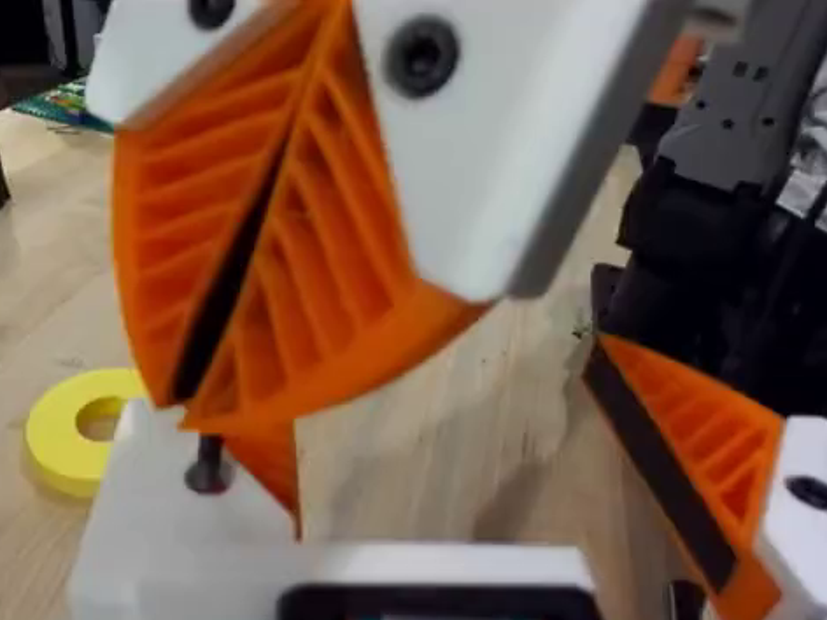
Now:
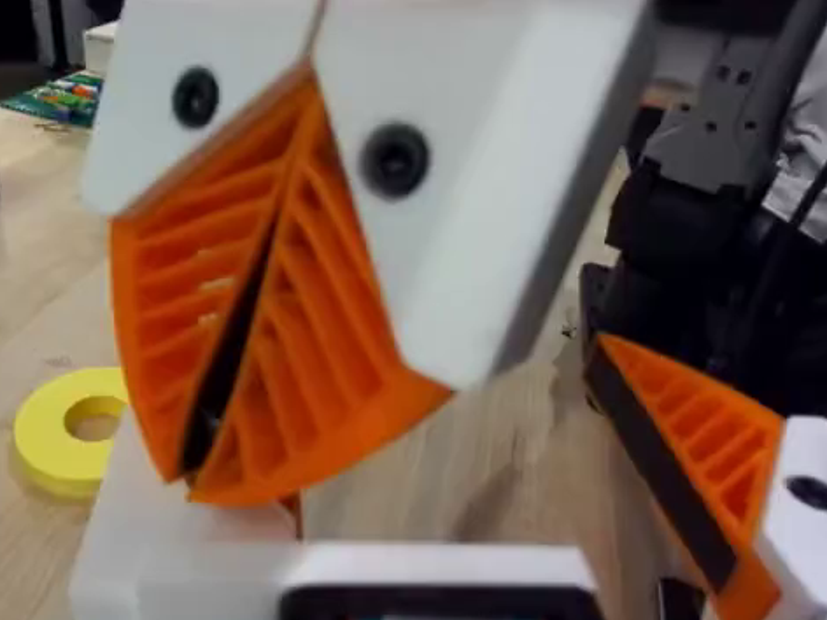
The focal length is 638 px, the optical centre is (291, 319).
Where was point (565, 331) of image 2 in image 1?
[575, 332]
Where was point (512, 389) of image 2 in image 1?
[522, 389]
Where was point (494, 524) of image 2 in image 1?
[503, 527]
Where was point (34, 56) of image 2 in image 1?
[46, 60]
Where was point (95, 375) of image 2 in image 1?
[106, 376]
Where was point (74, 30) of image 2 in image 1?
[85, 34]
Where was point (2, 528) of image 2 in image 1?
[14, 527]
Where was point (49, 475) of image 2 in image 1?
[61, 475]
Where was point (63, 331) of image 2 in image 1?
[75, 333]
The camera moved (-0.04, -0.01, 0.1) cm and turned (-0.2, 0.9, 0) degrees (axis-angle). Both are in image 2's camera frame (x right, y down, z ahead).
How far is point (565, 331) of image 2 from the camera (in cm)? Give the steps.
Same point in image 1: (575, 332)
Lens distortion: small
Without the rotation = (575, 332) rotated by (0.2, -0.9, 0) degrees = (563, 330)
Parallax in x = 563 - 565 = -2 px, too small to triangulate
Depth ≈ 50.5 cm
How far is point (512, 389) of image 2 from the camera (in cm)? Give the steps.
Same point in image 1: (522, 389)
Lens distortion: small
Without the rotation = (522, 389) rotated by (0.2, -0.9, 0) degrees = (511, 386)
Parallax in y = 386 - 389 = -3 px, too small to triangulate
Depth ≈ 44.0 cm
